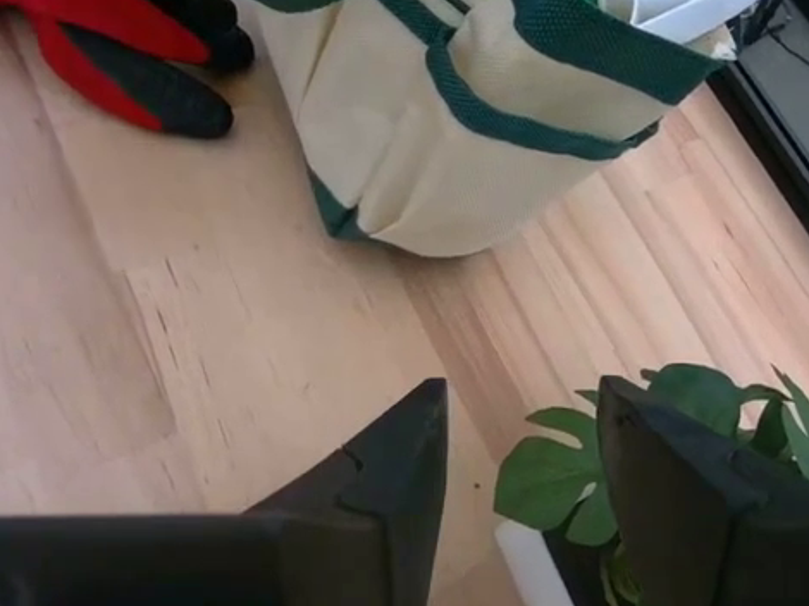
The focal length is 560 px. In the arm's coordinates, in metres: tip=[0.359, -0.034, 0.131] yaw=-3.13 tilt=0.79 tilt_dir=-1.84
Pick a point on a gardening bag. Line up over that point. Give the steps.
Gardening bag: at (472, 95)
Going straight down, the gripper lands at: (403, 471)
Offset right in the image ≈ -0.003 m
Offset up in the image ≈ 0.105 m
Image right, in the arm's axes = (cos(yaw), sin(yaw)) = (cos(-3.13), sin(-3.13)) = (-1.000, -0.012)
Image up, in the arm's axes = (-sin(yaw), cos(yaw)) = (0.012, -1.000)
Move = offset right · image right + offset up · image up = -0.003 · (-1.000, -0.012) + 0.105 · (0.012, -1.000) = (0.004, -0.105) m
Goal = tip + move = (0.359, -0.034) + (0.004, -0.105) = (0.363, -0.139) m
Distance to move = √(0.004² + (-0.105)²) = 0.105 m
Lined up before the move (within 0.02 m)? 0.105 ≥ 0.02, so no
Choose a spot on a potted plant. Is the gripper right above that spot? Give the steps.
Potted plant: at (549, 493)
Going straight down, the gripper lands at: (403, 471)
Offset right in the image ≈ 0.024 m
Offset up in the image ≈ -0.014 m
Image right, in the arm's axes = (cos(yaw), sin(yaw)) = (cos(-3.13), sin(-3.13)) = (-1.000, -0.012)
Image up, in the arm's axes = (-sin(yaw), cos(yaw)) = (0.012, -1.000)
Move = offset right · image right + offset up · image up = 0.024 · (-1.000, -0.012) + (-0.014) · (0.012, -1.000) = (-0.024, 0.014) m
Goal = tip + move = (0.359, -0.034) + (-0.024, 0.014) = (0.335, -0.020) m
Distance to move = √((-0.024)² + 0.014²) = 0.028 m
Lined up (within 0.02 m)? 0.028 ≥ 0.02, so no
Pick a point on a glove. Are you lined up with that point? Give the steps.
Glove: at (109, 33)
Going straight down, the gripper lands at: (403, 471)
Offset right in the image ≈ -0.139 m
Offset up in the image ≈ 0.166 m
Image right, in the arm's axes = (cos(yaw), sin(yaw)) = (cos(-3.13), sin(-3.13)) = (-1.000, -0.012)
Image up, in the arm's axes = (-sin(yaw), cos(yaw)) = (0.012, -1.000)
Move = offset right · image right + offset up · image up = -0.139 · (-1.000, -0.012) + 0.166 · (0.012, -1.000) = (0.141, -0.164) m
Goal = tip + move = (0.359, -0.034) + (0.141, -0.164) = (0.500, -0.198) m
Distance to move = √(0.141² + (-0.164)²) = 0.216 m
Lined up (within 0.02 m)? 0.216 ≥ 0.02, so no
